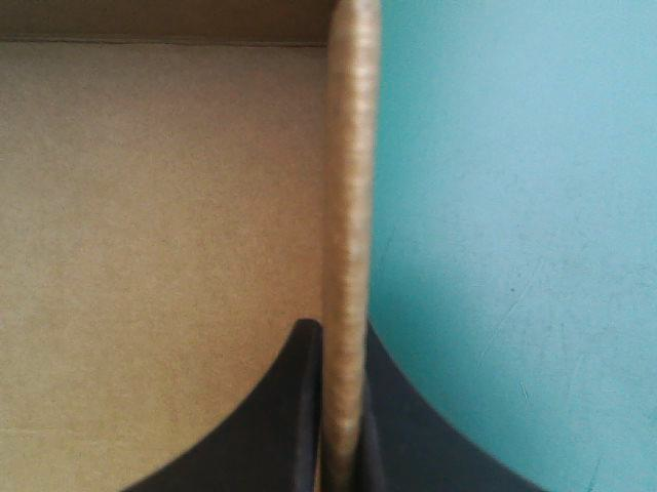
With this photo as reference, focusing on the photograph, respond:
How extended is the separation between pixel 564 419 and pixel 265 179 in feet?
0.695

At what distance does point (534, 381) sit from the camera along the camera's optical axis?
27.7cm

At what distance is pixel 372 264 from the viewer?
32.2 centimetres

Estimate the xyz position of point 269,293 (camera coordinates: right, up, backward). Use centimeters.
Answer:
(-2.0, -2.4, -17.1)

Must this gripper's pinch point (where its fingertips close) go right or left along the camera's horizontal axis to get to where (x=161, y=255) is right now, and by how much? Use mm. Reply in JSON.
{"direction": "left", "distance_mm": 57}

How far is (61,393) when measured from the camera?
0.184 metres

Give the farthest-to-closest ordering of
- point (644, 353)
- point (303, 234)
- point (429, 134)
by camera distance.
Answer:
1. point (429, 134)
2. point (644, 353)
3. point (303, 234)

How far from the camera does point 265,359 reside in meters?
0.175

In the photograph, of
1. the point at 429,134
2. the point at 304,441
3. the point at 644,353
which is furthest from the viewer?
the point at 429,134

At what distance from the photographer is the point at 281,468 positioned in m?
0.063

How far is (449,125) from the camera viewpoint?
330 millimetres

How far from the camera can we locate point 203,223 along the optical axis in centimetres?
16.9

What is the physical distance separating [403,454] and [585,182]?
0.897ft

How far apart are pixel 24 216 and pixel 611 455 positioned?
0.286 m

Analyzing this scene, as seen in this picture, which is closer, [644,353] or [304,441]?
[304,441]

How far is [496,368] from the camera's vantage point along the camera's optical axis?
28.4 centimetres

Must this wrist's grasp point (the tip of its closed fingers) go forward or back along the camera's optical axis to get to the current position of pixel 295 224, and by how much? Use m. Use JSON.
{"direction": "forward", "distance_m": 0.044}

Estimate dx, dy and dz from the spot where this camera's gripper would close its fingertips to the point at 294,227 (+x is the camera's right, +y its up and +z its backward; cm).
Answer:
(-1.2, 3.1, -4.4)

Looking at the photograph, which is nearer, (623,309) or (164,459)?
(164,459)

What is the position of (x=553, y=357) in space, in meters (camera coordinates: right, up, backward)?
(0.123, -0.073, -0.277)

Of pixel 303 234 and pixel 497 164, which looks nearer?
pixel 303 234

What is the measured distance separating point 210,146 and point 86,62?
4.8 centimetres

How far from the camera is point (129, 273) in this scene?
0.572 ft

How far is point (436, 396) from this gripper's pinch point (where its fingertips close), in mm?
189

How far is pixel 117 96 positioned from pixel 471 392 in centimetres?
23.3

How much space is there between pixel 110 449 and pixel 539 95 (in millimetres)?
296

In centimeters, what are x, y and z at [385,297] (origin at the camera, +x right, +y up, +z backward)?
(3.6, -4.7, -31.3)
